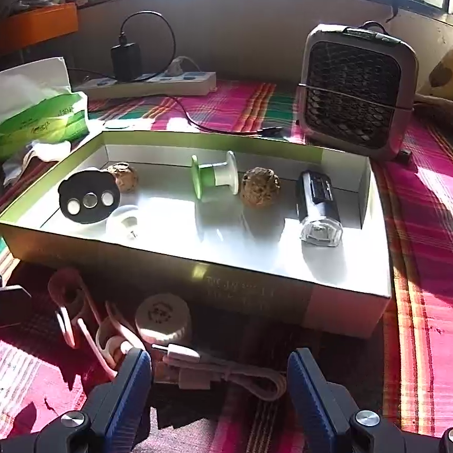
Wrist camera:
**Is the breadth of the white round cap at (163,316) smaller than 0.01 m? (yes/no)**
no

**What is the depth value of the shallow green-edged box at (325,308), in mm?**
Close to 146 mm.

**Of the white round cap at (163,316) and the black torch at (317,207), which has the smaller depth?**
The white round cap.

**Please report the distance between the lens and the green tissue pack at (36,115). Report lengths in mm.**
Roughly 336 mm from the viewpoint.

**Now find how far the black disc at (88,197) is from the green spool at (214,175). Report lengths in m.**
Close to 0.09 m.

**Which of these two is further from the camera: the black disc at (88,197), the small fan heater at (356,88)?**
It would be the small fan heater.

